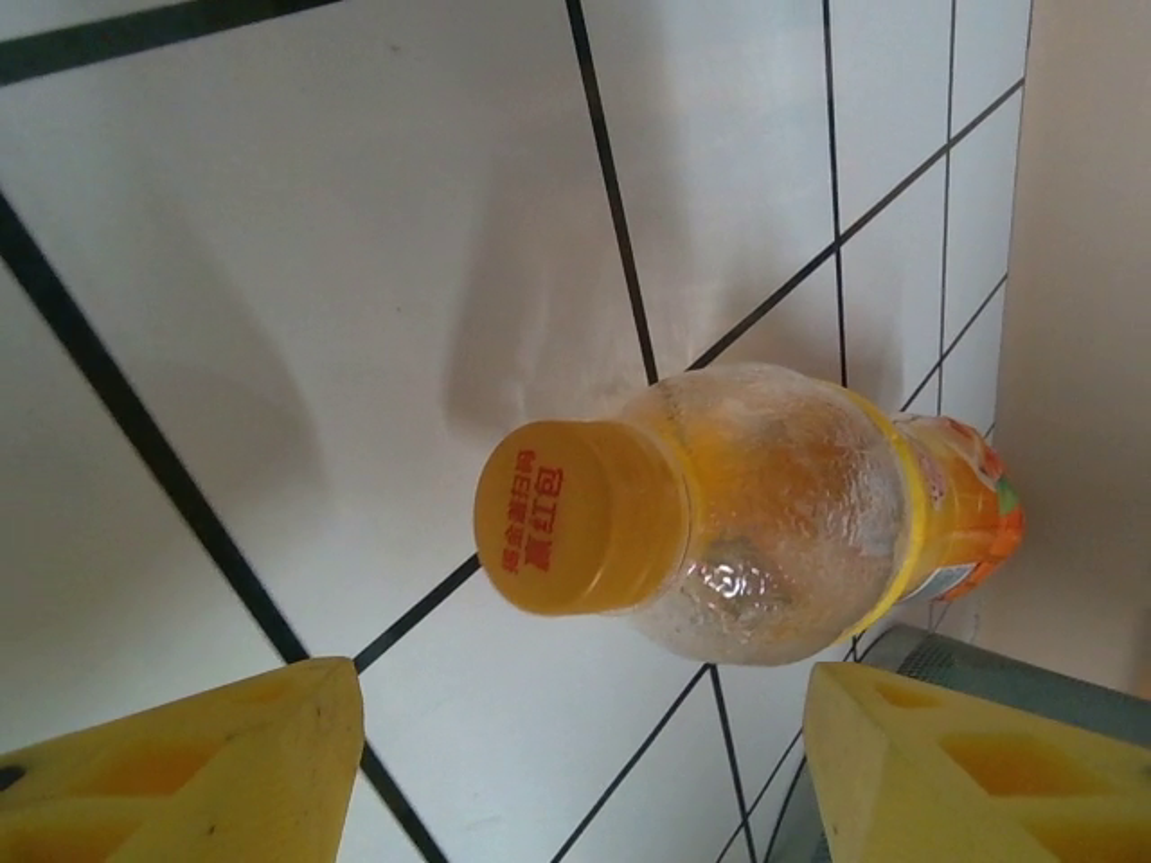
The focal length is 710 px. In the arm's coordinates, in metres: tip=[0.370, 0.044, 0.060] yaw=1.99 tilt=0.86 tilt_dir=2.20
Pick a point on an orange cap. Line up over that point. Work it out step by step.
Orange cap: pixel (581, 502)
Where the gripper would land: (369, 573)
Error right in the picture ≈ 0.012 m
Error up in the picture ≈ 0.021 m
Picture right, in the arm's axes = (cos(yaw), sin(yaw)) = (cos(1.99), sin(1.99)) = (-0.407, 0.913)
Picture up, in the arm's axes = (-sin(yaw), cos(yaw)) = (-0.913, -0.407)
Move = error right × picture right + error up × picture up = 0.012 × (-0.407, 0.913) + 0.021 × (-0.913, -0.407) = (-0.024, 0.002) m
Target = tip + move = (0.370, 0.044) + (-0.024, 0.002) = (0.346, 0.046) m
Distance to move = √((-0.024)² + 0.002²) = 0.024 m
Lined up before moving (within 0.02 m)? 0.024 ≥ 0.02, so no
